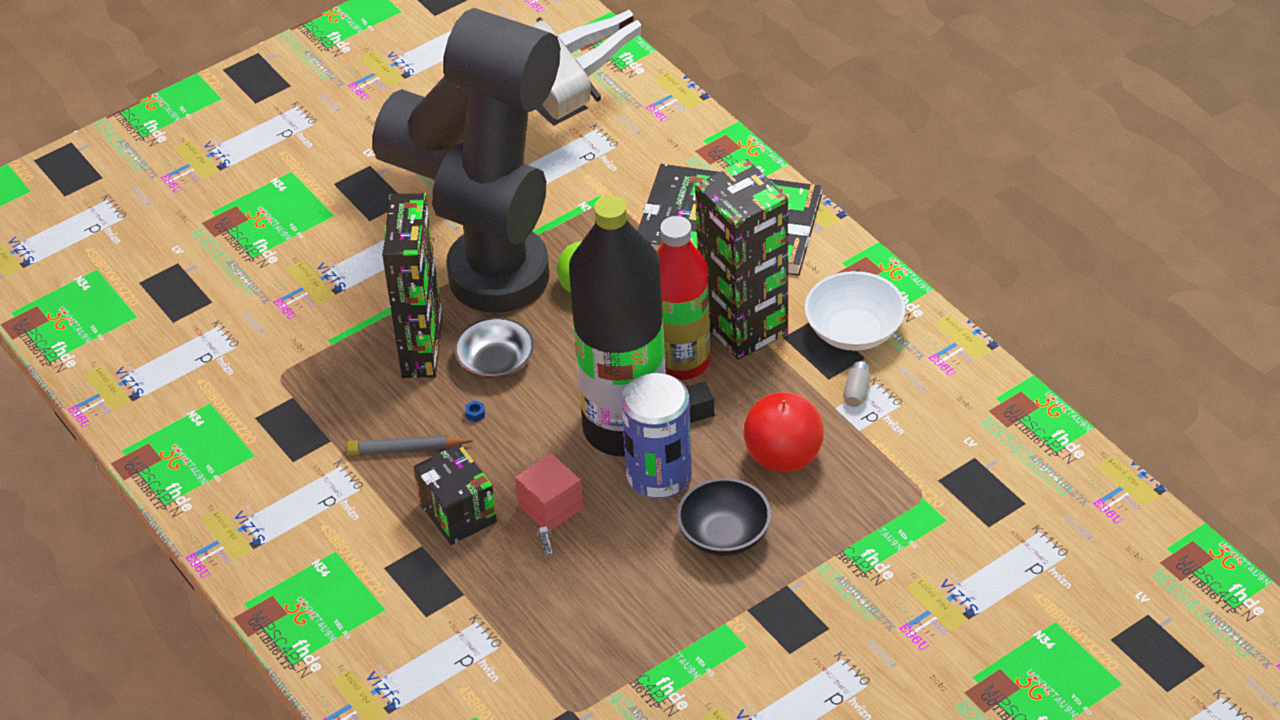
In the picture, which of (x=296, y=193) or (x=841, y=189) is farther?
(x=841, y=189)

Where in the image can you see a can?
[657,435]

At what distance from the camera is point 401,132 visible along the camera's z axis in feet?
9.278

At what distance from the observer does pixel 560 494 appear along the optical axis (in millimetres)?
2568

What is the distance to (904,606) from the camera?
8.245ft

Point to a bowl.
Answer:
(854, 310)

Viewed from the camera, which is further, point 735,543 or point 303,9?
point 303,9

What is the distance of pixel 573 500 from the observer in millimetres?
2590

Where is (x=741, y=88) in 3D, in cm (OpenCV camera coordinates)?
(15.8, -42.3, 406.6)

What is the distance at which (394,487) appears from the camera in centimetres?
264.0

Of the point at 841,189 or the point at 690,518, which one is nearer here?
the point at 690,518

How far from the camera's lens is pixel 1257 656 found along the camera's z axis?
245.7 centimetres

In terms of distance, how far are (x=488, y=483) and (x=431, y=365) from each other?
21.2 cm

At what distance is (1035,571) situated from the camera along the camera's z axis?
2.535 m

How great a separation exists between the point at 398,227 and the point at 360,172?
0.345 metres

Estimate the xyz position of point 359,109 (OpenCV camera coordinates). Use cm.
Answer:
(-32.5, -29.0, 302.9)

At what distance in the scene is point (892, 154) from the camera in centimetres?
395.1

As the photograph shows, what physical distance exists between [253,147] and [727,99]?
1216 mm

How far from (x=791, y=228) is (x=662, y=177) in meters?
0.164
